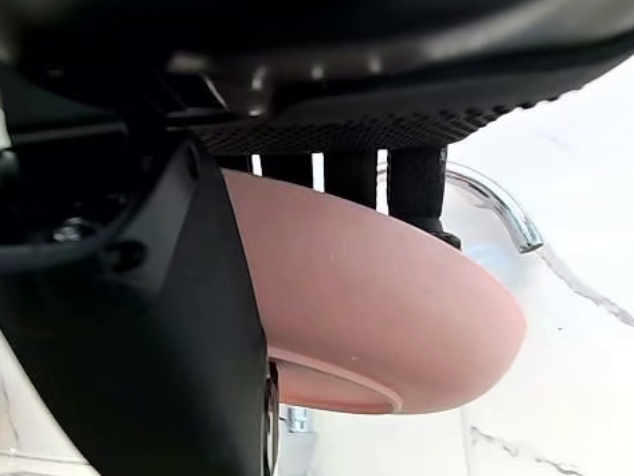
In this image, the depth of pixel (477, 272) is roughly 0.091 metres.
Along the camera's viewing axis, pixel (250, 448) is 0.070 metres out.
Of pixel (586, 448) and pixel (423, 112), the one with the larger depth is pixel (586, 448).
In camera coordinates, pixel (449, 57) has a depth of 0.051 metres.
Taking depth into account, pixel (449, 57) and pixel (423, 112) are 0.014 metres apart.
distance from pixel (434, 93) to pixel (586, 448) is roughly 0.365 metres
